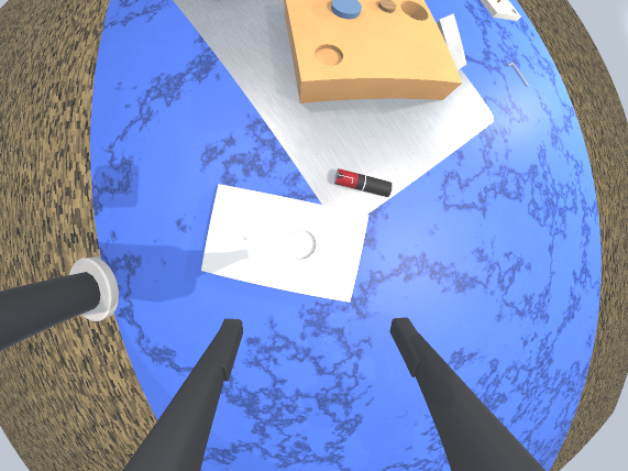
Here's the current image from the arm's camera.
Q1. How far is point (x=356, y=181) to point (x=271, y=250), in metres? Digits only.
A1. 0.122

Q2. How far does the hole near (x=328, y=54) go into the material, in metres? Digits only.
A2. 0.008

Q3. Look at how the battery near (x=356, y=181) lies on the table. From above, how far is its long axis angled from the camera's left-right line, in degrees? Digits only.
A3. 12

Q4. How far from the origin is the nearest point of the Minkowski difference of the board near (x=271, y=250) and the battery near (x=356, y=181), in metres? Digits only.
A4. 0.026

